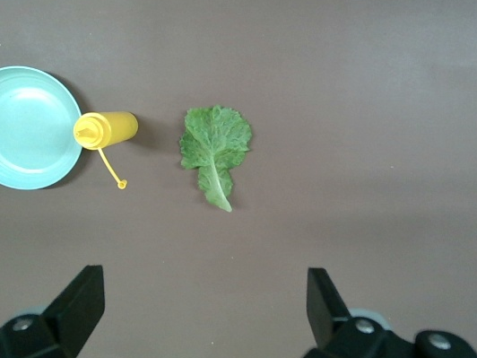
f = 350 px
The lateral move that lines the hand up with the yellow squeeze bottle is 15.0 cm to the left.
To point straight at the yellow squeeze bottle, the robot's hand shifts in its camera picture up.
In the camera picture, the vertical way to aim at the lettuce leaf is up.
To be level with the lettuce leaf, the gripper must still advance 40.5 cm.
